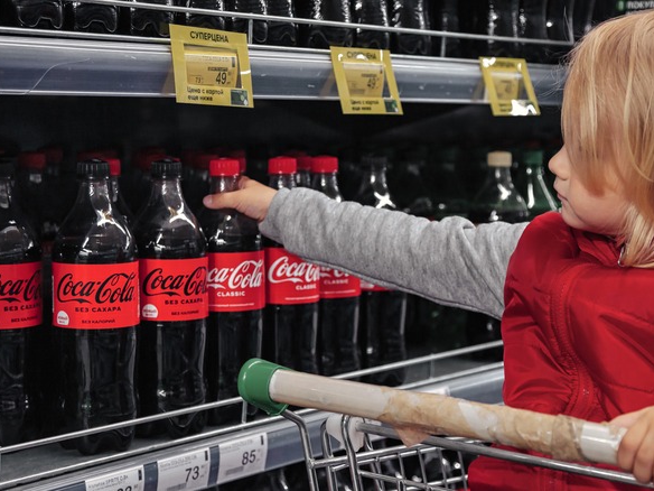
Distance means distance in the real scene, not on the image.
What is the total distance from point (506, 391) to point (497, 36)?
41.1 inches

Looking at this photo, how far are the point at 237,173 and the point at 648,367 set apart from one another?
2.46ft

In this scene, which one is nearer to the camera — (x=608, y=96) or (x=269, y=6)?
(x=608, y=96)

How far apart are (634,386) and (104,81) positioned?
0.75m

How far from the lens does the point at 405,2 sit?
190 centimetres

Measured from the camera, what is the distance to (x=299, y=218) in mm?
1519

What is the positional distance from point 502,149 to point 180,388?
3.74ft

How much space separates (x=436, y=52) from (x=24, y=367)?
106 cm

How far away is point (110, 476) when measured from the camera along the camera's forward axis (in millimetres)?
1364

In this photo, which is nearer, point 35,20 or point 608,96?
point 608,96

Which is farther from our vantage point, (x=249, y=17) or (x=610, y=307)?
(x=249, y=17)

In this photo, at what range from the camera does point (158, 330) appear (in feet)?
5.21

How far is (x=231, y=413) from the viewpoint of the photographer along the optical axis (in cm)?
168

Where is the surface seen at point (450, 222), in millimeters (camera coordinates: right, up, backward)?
(183, 34, -1482)

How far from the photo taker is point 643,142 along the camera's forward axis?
1.08 meters

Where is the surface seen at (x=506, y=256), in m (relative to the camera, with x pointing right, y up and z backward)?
(0.25, -0.01, -1.39)

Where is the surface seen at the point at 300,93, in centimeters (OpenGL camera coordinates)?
(-4, 23, -153)

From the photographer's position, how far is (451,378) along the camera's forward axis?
6.64ft

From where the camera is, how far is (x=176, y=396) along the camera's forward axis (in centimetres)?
162

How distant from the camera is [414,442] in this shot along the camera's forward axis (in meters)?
0.83

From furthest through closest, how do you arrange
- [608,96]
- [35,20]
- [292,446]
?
1. [292,446]
2. [35,20]
3. [608,96]

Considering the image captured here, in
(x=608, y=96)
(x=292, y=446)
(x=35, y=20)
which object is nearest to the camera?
(x=608, y=96)
